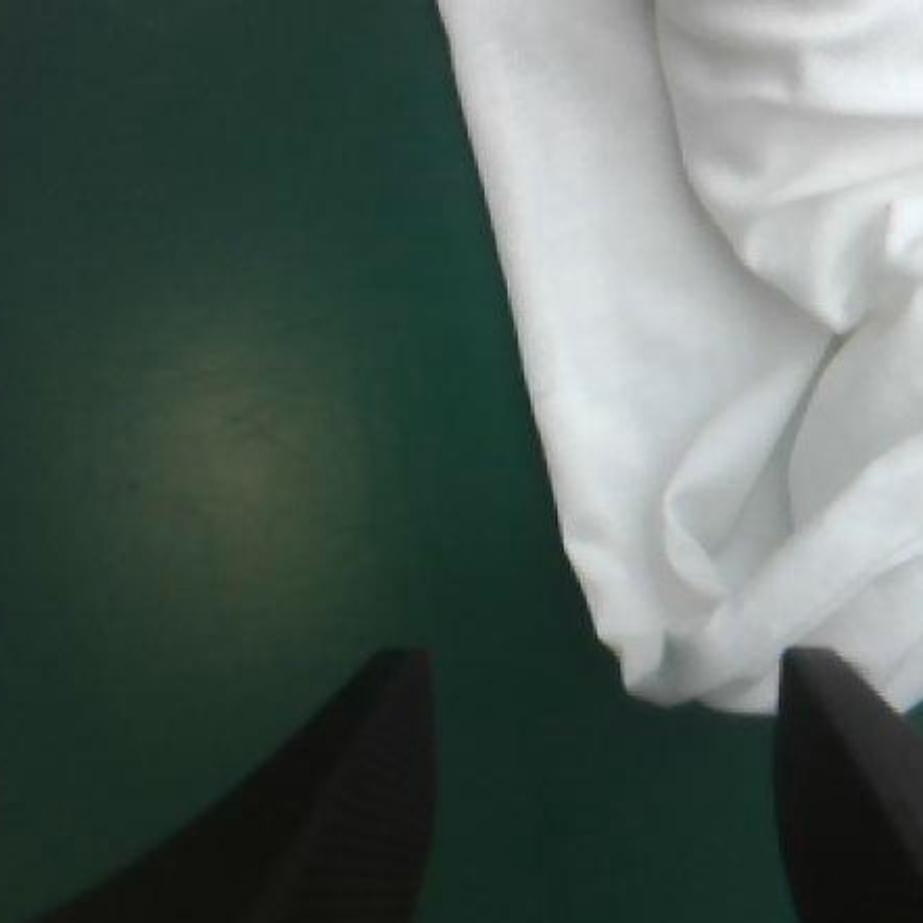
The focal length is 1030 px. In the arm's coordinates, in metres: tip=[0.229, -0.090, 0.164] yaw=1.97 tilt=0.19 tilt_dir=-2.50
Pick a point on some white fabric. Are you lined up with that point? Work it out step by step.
White fabric: at (894, 287)
Spot straight below the gripper: (627, 536)
Offset right in the image ≈ 0.049 m
Offset up in the image ≈ 0.047 m
Image right, in the arm's axes = (cos(yaw), sin(yaw)) = (cos(1.97), sin(1.97)) = (-0.389, 0.921)
Image up, in the arm's axes = (-sin(yaw), cos(yaw)) = (-0.921, -0.389)
Move = offset right · image right + offset up · image up = 0.049 · (-0.389, 0.921) + 0.047 · (-0.921, -0.389) = (-0.062, 0.027) m
New position = tip + move = (0.229, -0.090) + (-0.062, 0.027) = (0.167, -0.063) m
Distance to move = √((-0.062)² + 0.027²) = 0.068 m
Lined up (within 0.02 m)? 0.068 ≥ 0.02, so no
